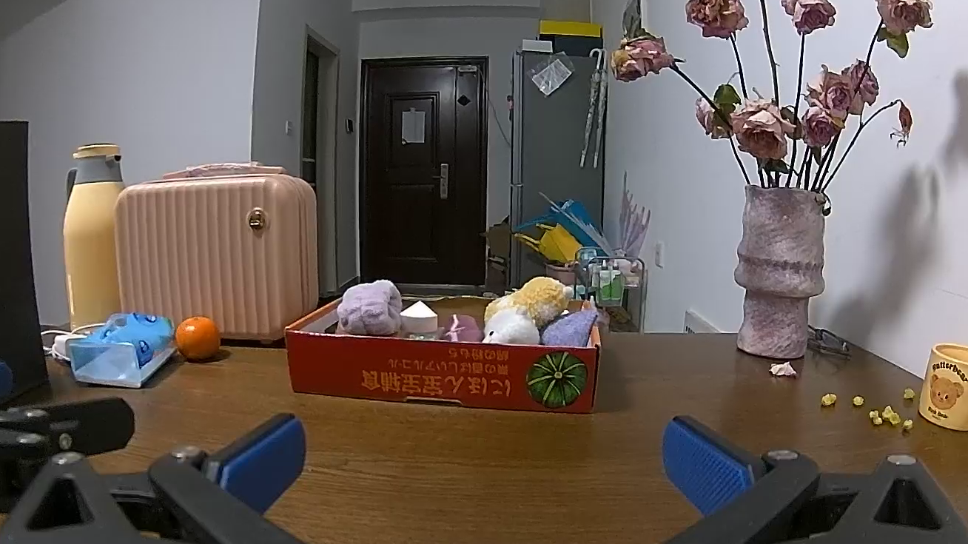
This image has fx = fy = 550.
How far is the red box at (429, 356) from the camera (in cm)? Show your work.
Real size ≈ 32.6 cm
Endpoints: (286, 344), (596, 372)
Size in pixels = sqrt((596 - 286)^2 + (372 - 344)^2) = 311 px
Depth = focal length * real size / size in pixels = 550 * 32.6 / 311 = 57.7 cm
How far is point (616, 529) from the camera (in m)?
0.345
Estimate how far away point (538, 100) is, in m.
3.174
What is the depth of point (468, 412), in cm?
54.8
